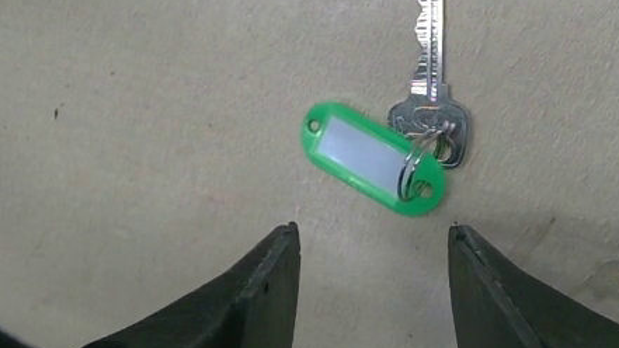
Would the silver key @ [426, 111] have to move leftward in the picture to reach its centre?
Yes
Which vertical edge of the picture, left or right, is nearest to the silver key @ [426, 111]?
Right
